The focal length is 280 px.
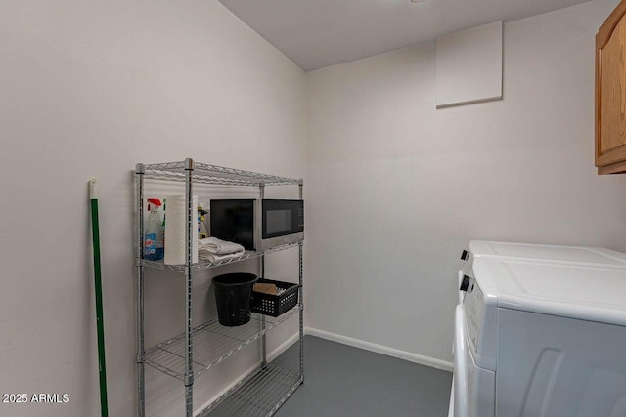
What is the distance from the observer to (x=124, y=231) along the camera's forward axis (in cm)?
127

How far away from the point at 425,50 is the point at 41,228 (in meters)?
2.47

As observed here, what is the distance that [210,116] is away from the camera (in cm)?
167

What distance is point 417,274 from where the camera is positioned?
7.12 feet

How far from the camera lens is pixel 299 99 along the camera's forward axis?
2566 millimetres

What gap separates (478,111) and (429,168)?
0.49m

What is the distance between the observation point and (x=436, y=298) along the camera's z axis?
210 centimetres

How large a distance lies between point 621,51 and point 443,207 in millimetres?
1156

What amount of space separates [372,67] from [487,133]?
1.04m

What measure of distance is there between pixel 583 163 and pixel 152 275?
8.26ft

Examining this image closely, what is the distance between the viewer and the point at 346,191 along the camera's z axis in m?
2.45

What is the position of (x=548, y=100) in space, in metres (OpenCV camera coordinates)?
(1.48, -0.68, 1.77)

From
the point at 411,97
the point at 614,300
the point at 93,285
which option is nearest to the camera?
the point at 614,300

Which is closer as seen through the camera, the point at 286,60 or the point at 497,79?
the point at 497,79

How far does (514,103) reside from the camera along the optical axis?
6.08 feet

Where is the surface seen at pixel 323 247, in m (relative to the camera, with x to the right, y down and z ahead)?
(0.09, 0.36, 2.56)

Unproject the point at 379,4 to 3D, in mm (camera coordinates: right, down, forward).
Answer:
(400, -1239, 1707)

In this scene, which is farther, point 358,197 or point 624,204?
point 358,197

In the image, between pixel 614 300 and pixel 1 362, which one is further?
pixel 1 362

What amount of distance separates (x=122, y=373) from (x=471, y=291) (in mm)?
1499

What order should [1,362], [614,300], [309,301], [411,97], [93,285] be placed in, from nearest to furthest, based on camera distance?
[614,300] < [1,362] < [93,285] < [411,97] < [309,301]

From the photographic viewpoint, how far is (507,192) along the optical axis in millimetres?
1883

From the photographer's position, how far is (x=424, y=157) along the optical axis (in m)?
2.14
